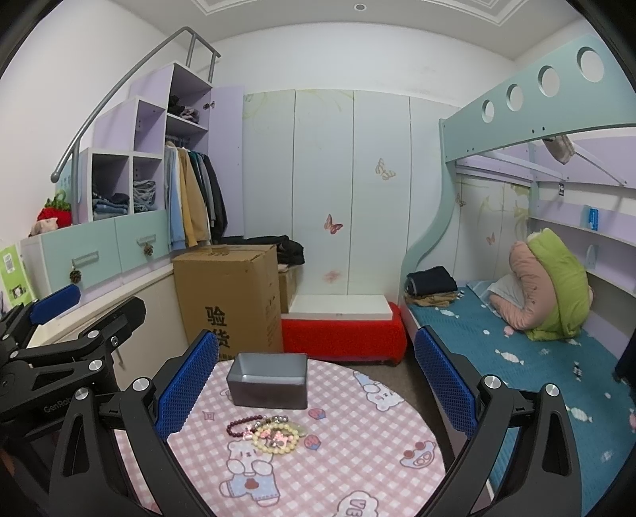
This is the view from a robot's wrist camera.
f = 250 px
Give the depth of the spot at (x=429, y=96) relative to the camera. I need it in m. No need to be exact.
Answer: 1.35 metres from the camera.
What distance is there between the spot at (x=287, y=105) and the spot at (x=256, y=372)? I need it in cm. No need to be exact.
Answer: About 168 centimetres.
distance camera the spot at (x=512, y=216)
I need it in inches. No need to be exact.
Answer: It's 58 inches away.
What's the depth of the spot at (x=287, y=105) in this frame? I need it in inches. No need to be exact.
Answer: About 58 inches.
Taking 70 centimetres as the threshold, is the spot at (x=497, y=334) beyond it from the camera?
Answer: Yes.
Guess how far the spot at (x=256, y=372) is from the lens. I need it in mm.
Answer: Depth: 492 millimetres.
